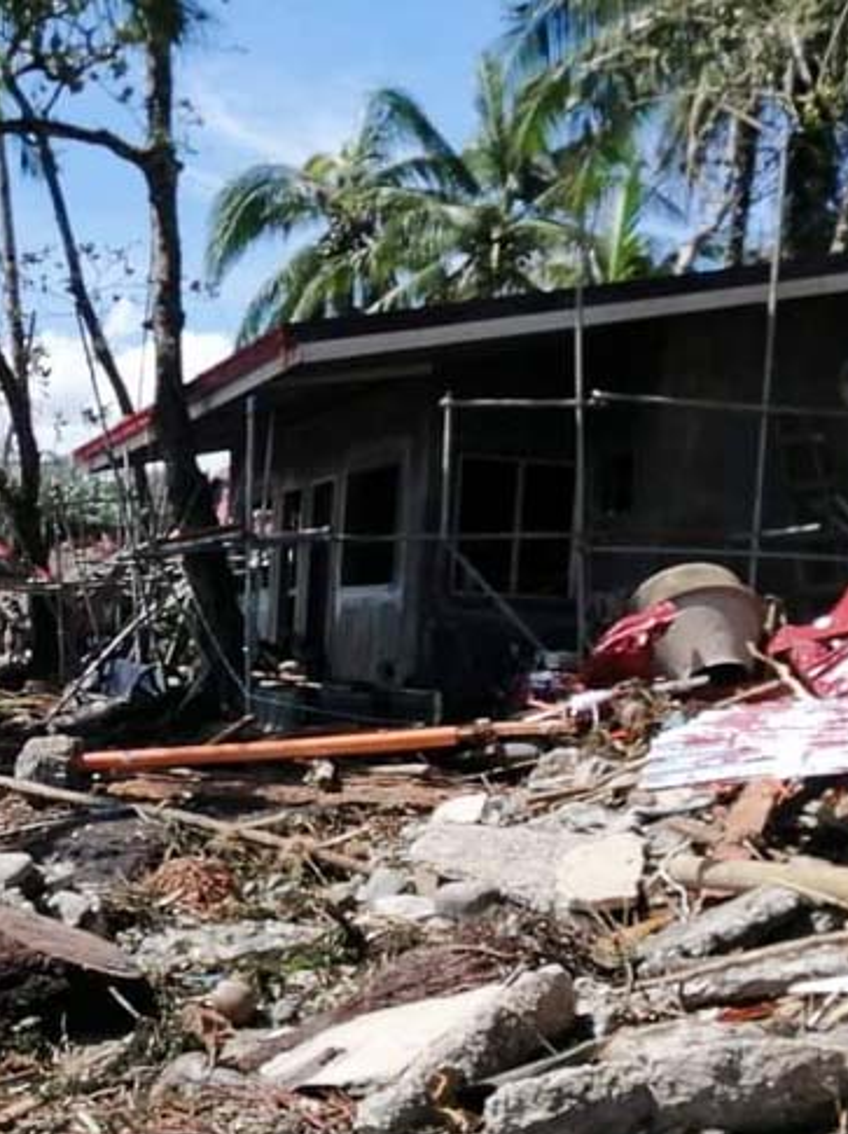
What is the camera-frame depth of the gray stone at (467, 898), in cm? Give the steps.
Edge pixels: (433, 906), (501, 893)
True size across the line of sight: about 28.5 cm
Size in pixels = sqrt((501 - 433)^2 + (906 - 893)^2) = 69 px
Focal length: about 1570 px
Depth = focal length * true size / size in pixels = 1570 * 28.5 / 69 = 648.5 cm
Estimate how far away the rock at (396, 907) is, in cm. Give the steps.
Edge pixels: (364, 909), (436, 910)
True size across the line of sight: about 31.1 cm
Size in pixels = sqrt((436 - 364)^2 + (910 - 909)^2) = 72 px
Depth = focal length * true size / size in pixels = 1570 * 31.1 / 72 = 678.2 cm
